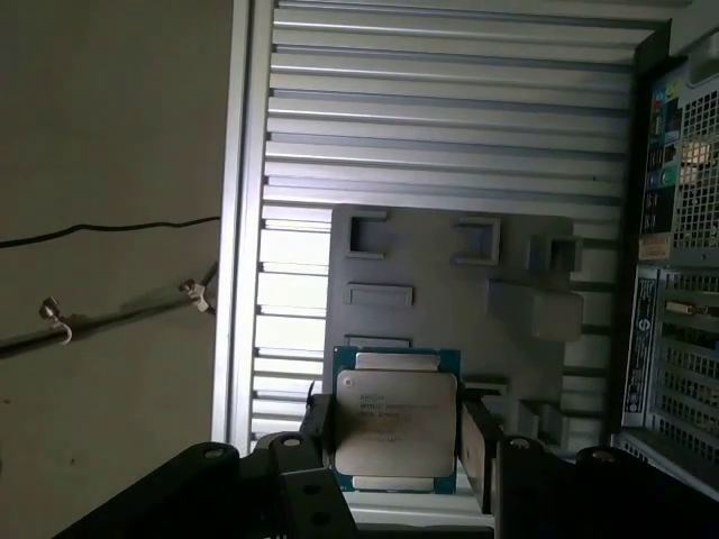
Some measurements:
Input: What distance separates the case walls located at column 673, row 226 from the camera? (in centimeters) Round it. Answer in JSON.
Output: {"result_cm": 34}
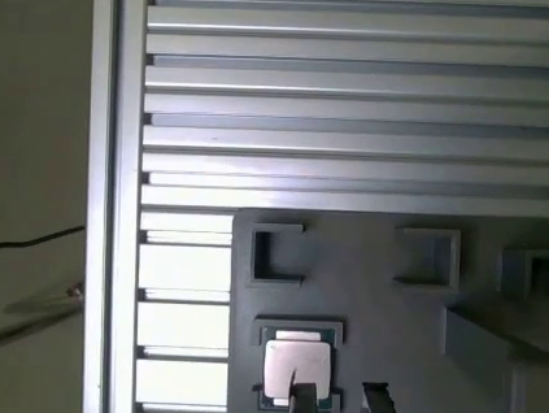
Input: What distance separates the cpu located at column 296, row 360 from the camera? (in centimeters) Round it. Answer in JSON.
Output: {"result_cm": 32}
